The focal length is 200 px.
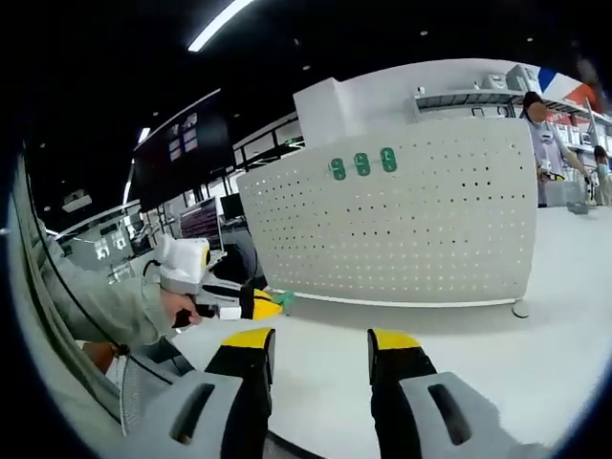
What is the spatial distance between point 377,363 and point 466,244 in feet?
1.13

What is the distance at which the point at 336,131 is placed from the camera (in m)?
2.55

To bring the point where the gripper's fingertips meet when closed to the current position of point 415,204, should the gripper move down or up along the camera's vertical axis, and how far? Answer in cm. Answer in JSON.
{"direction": "up", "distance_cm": 11.1}

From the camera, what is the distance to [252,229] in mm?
572

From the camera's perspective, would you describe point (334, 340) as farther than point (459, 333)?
Yes

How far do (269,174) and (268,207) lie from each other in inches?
3.47

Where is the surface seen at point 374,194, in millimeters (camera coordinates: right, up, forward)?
(107, 76, 366)

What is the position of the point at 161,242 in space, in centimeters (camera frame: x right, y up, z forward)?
(-19.7, -0.9, 20.0)

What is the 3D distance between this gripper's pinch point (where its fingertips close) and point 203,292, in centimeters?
20.2

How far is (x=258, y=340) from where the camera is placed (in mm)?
88

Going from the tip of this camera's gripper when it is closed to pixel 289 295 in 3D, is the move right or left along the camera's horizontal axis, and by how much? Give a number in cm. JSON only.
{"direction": "left", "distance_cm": 5.5}

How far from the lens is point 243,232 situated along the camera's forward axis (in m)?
2.58

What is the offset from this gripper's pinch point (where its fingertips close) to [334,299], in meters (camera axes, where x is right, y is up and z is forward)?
(0.032, -0.112, 0.377)

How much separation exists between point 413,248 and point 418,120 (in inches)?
78.80

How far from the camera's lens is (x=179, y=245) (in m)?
0.21

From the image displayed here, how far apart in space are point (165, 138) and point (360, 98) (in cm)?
269.0

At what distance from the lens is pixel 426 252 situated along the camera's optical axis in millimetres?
349

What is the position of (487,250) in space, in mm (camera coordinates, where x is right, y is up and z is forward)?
(318, -28, 281)

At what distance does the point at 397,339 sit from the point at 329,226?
366 mm

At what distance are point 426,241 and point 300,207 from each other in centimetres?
27.9

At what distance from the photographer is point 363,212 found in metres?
0.39

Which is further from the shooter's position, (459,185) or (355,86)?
(355,86)

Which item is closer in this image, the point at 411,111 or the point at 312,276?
the point at 312,276

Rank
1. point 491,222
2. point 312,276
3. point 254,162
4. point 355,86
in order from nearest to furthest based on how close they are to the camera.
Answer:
point 491,222, point 312,276, point 355,86, point 254,162

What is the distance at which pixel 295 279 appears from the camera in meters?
0.55

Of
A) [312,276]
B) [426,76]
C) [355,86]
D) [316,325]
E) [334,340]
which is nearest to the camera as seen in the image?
[334,340]

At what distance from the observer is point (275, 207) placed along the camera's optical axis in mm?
500
